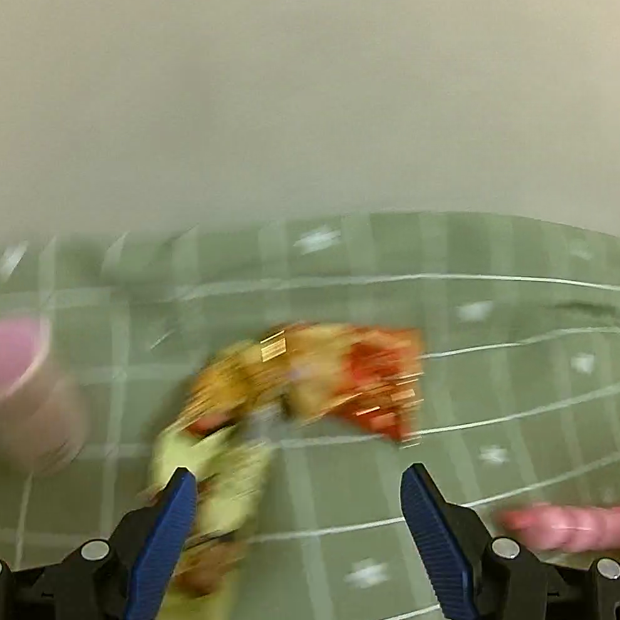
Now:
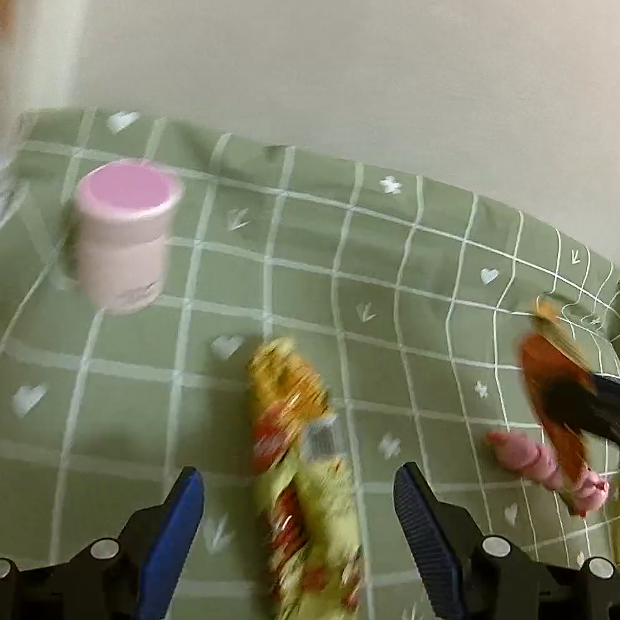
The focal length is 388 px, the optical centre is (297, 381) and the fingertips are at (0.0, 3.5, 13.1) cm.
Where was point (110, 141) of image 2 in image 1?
[7, 283]
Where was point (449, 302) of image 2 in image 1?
[435, 358]
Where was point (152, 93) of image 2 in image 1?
[36, 213]
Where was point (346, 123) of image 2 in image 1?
[244, 180]
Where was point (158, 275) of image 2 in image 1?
[78, 427]
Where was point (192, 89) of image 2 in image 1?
[66, 201]
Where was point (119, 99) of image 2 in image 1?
[8, 229]
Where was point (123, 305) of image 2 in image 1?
[47, 467]
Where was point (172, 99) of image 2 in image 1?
[56, 215]
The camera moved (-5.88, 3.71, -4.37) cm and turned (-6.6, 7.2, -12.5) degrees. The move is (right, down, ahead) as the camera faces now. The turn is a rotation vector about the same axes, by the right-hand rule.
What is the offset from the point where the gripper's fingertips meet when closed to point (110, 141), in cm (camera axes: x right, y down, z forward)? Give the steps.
In image 1: (7, 283)
Lens distortion: too large to triangulate
Depth ≈ 19.2 cm
Right of the camera ≈ -12.0 cm
Down from the camera ≈ -15.4 cm
Offset = (right, down, depth) - fingertips = (-12.0, -15.4, 19.2) - (0.0, 3.5, 13.1) = (-12.0, -18.9, 6.1) cm
Is that point where the fingertips would close? no
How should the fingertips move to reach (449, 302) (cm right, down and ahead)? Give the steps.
In image 1: (435, 358)
Lens distortion: too large to triangulate
Depth ≈ 29.1 cm
Right of the camera ≈ 12.3 cm
Down from the camera ≈ -6.4 cm
Offset = (right, down, depth) - fingertips = (12.3, -6.4, 29.1) - (0.0, 3.5, 13.1) = (12.3, -9.9, 16.0) cm
Is that point where the fingertips would close? no
